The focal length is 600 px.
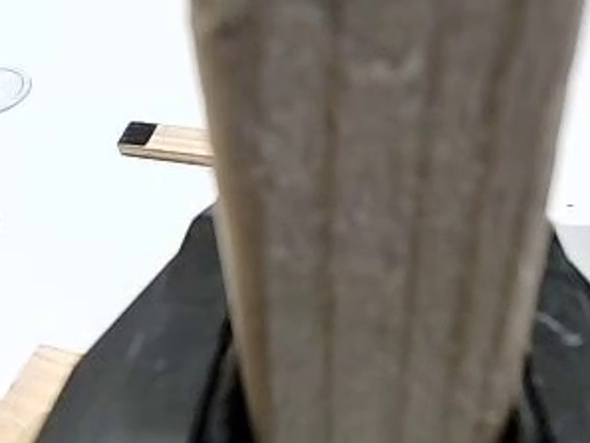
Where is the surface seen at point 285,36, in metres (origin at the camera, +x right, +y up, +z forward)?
(-0.001, 0.013, 0.041)

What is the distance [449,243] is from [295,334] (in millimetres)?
16

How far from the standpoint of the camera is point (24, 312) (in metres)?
0.351

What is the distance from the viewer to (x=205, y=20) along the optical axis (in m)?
0.042

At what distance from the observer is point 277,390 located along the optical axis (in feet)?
0.192

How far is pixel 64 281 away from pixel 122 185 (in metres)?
0.074

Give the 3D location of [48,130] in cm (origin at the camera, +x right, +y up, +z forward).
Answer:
(-17.1, 6.6, 44.6)

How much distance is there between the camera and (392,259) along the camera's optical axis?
0.166ft

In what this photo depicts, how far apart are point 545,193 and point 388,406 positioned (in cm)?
2.5

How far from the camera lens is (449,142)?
44 millimetres

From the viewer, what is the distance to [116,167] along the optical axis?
0.418 meters

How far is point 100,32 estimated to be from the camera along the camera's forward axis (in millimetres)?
521

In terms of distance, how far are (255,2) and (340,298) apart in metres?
0.026

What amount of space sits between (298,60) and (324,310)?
0.075 feet

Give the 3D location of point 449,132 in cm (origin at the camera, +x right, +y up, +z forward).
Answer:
(1.2, 0.7, 4.4)

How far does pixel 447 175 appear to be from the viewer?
46 mm

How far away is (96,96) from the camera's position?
46.8cm
